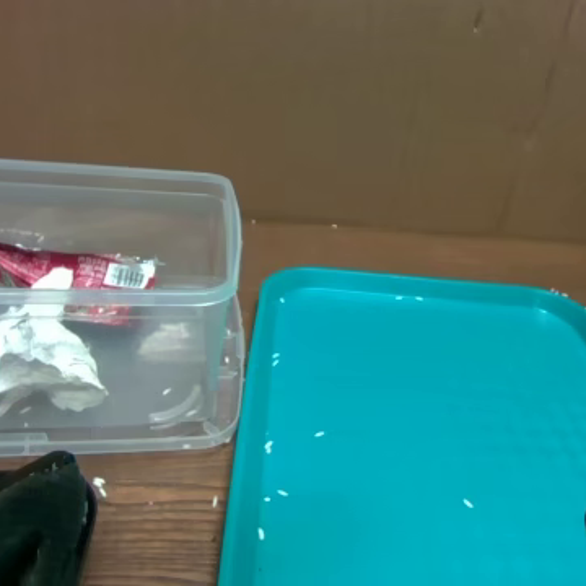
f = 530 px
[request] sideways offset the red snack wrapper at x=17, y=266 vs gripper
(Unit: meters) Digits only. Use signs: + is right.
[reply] -0.232
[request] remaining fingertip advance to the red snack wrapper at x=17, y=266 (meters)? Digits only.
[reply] 0.278
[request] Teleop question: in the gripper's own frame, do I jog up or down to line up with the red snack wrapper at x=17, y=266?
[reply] down
